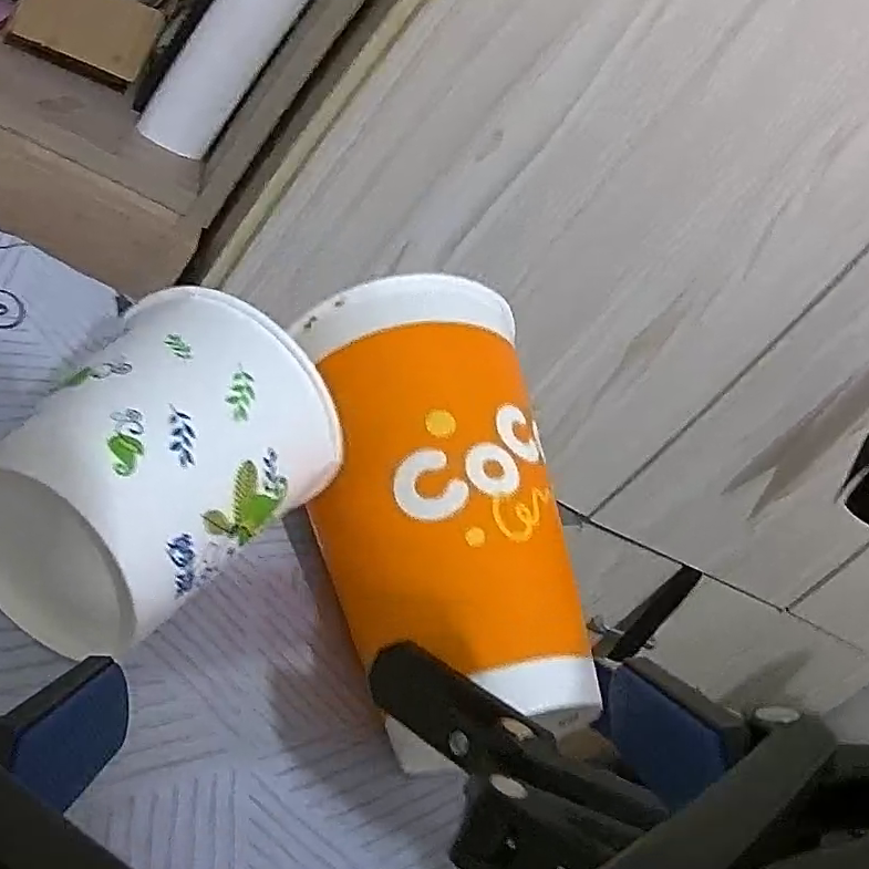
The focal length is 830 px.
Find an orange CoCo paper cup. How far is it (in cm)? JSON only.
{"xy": [440, 533], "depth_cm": 20.3}
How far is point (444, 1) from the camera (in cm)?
38.7
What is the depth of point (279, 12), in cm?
48.2
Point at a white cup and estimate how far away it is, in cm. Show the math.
Location: (199, 427)
Endpoints: (65, 377), (222, 566)
Size in the image = √((222 − 65)² + (566 − 377)²) = 246 px
Real size ≈ 5.5 cm
Distance from the camera = focal length × real size ÷ size in the image = 830 × 5.5 ÷ 246 = 18.6 cm
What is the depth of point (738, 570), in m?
0.76
